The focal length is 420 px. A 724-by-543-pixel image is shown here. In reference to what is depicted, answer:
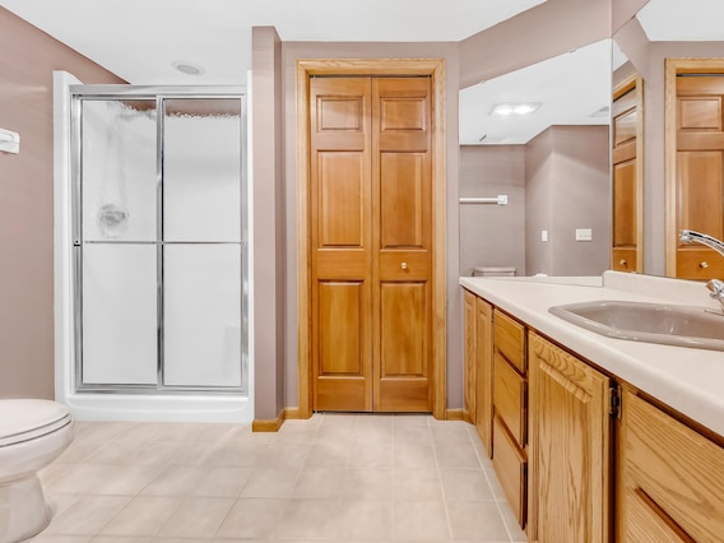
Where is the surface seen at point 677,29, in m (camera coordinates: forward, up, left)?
(1.47, 0.83, -1.09)

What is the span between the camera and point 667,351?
0.81 metres

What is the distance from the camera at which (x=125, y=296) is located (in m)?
2.70

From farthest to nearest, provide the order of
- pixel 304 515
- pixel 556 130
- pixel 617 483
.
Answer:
pixel 556 130 > pixel 304 515 > pixel 617 483

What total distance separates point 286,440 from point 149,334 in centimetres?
115

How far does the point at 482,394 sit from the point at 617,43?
176cm

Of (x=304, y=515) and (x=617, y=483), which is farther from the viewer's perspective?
(x=304, y=515)

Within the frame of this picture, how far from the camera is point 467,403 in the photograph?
2.55 m

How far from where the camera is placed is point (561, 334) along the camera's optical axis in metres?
1.07

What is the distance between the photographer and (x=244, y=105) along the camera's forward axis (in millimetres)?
2583

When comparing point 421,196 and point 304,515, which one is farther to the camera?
point 421,196

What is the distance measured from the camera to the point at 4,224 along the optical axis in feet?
7.15

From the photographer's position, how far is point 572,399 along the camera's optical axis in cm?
104

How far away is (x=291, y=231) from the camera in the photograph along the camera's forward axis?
262cm

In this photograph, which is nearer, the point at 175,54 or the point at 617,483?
the point at 617,483

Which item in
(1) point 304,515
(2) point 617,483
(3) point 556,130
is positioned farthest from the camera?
(3) point 556,130

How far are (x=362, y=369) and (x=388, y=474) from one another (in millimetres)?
784

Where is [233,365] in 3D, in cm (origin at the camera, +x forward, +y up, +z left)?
(272, -60, 83)

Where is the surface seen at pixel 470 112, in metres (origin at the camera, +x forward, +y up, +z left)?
(2.60, 0.97, -0.67)

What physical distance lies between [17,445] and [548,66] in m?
2.93

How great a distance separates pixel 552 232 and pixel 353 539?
5.97 feet

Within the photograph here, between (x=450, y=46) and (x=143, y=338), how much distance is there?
2663mm

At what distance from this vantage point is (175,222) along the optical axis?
8.77ft
